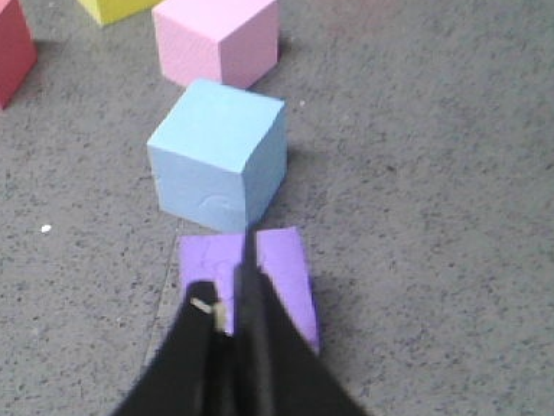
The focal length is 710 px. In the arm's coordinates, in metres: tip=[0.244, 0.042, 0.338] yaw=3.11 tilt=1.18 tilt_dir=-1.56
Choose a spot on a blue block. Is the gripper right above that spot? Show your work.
Blue block: pixel (217, 150)
Going straight down, the gripper lands: below the image
Offset right in the image ≈ -0.022 m
Offset up in the image ≈ 0.210 m
Image right, in the arm's axes = (cos(yaw), sin(yaw)) = (cos(3.11), sin(3.11)) = (-1.000, 0.032)
Image up, in the arm's axes = (-sin(yaw), cos(yaw)) = (-0.032, -1.000)
Move = offset right * image right + offset up * image up = -0.022 * (-1.000, 0.032) + 0.210 * (-0.032, -1.000) = (0.015, -0.211) m
Target = tip + move = (0.244, 0.042) + (0.015, -0.211) = (0.259, -0.169) m
Distance to move = sqrt(0.015^2 + (-0.211)^2) = 0.212 m
Lined up (within 0.02 m)? 0.212 >= 0.02, so no
